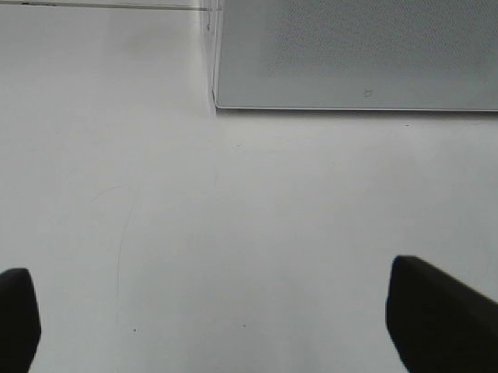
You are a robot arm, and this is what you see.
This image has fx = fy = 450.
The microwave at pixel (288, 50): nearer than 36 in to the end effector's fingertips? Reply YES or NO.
YES
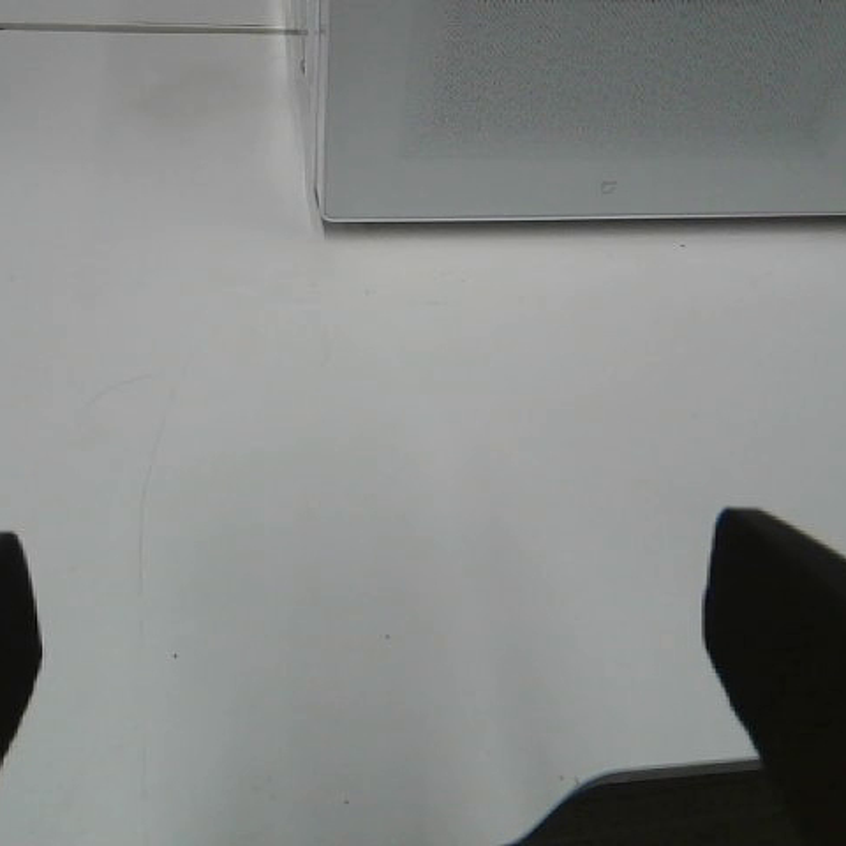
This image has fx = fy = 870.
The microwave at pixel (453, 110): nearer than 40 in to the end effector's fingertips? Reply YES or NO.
YES
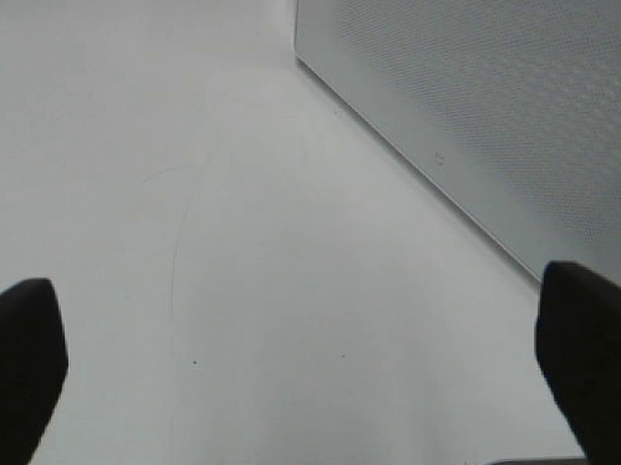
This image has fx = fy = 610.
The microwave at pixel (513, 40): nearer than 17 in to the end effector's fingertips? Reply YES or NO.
YES
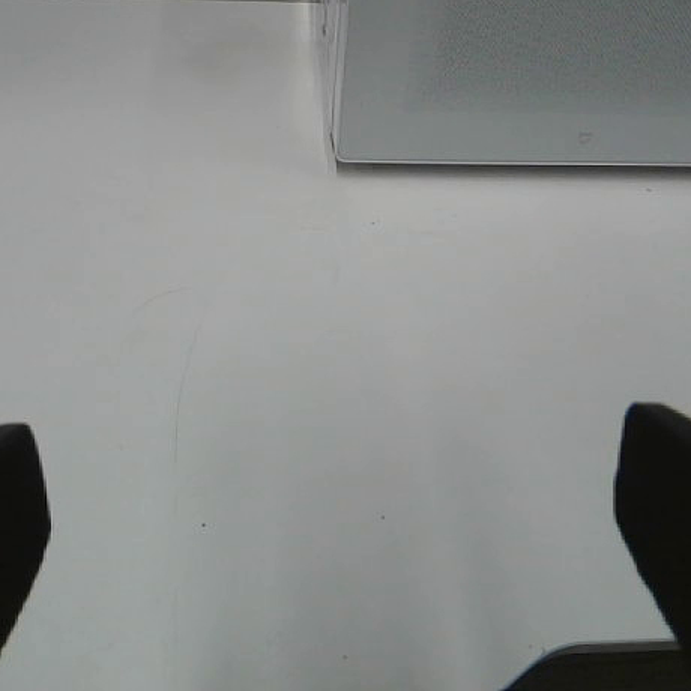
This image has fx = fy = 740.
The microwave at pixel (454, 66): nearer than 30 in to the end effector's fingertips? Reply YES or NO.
YES
